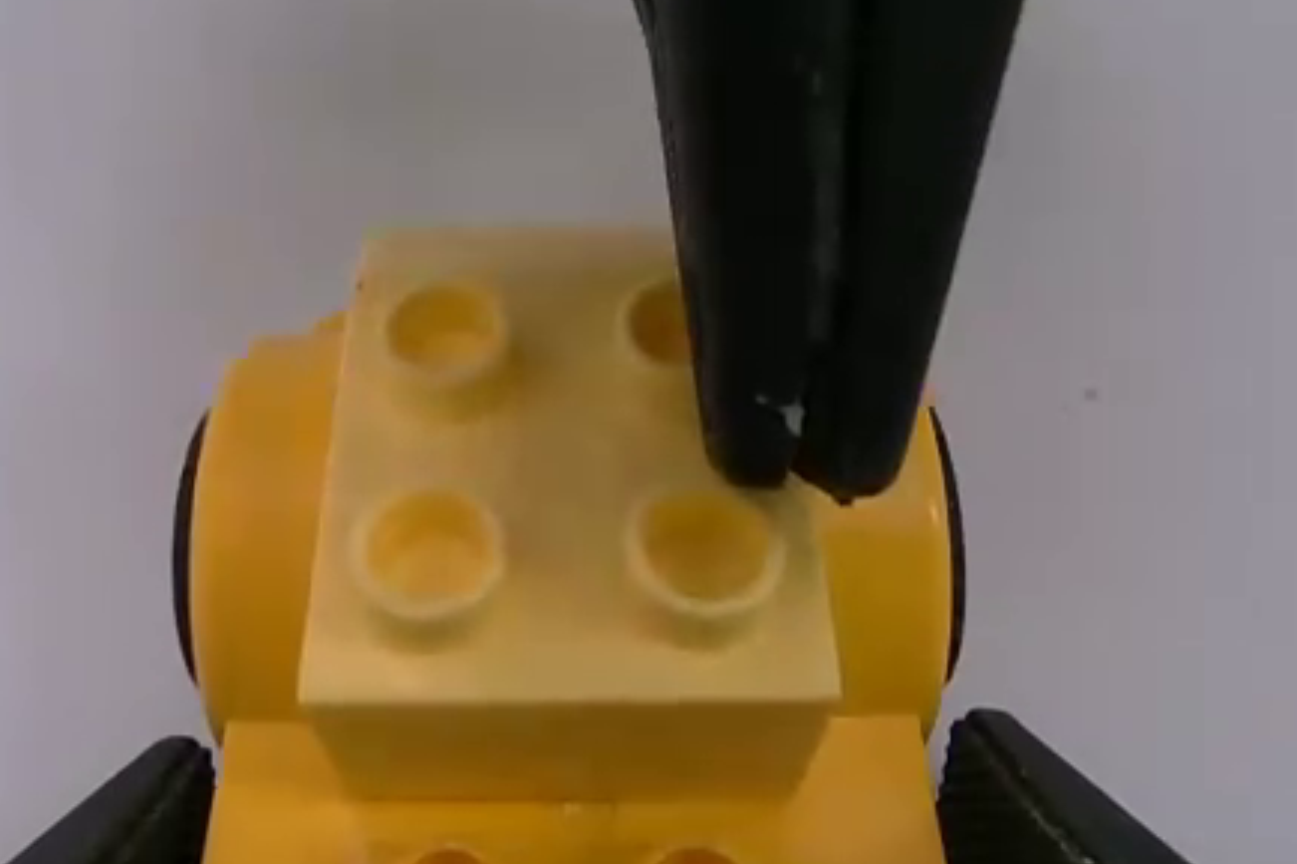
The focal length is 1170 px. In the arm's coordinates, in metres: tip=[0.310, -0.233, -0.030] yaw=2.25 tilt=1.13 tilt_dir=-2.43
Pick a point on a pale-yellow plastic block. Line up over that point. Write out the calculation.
Pale-yellow plastic block: at (551, 614)
Spot straight below the gripper: (566, 793)
Offset right in the image ≈ 0.002 m
Offset up in the image ≈ 0.000 m
Image right, in the arm's axes = (cos(yaw), sin(yaw)) = (cos(2.25), sin(2.25)) = (-0.628, 0.778)
Image up, in the arm's axes = (-sin(yaw), cos(yaw)) = (-0.778, -0.628)
Move = offset right * image right + offset up * image up = 0.002 * (-0.628, 0.778) + 0.000 * (-0.778, -0.628) = (-0.001, 0.002) m
Target = tip + move = (0.310, -0.233) + (-0.001, 0.002) = (0.309, -0.231) m
Distance to move = sqrt((-0.001)^2 + 0.002^2) = 0.002 m
Lined up to begin with (within 0.02 m)? 0.002 < 0.02, so yes
